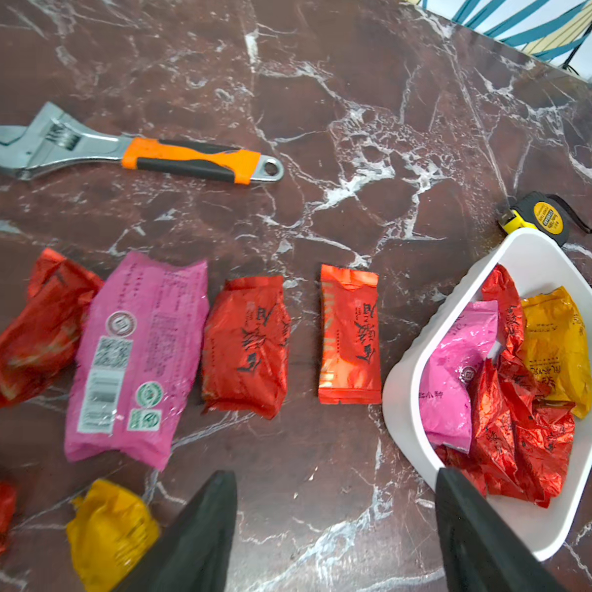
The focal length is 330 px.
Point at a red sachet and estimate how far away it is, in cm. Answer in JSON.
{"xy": [245, 352], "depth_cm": 21.6}
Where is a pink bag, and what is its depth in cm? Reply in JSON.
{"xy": [140, 346], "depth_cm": 20.2}
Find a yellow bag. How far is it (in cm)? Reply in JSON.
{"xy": [114, 529], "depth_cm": 16.0}
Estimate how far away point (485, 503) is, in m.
0.078
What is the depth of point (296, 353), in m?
0.266
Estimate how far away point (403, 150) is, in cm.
37.5
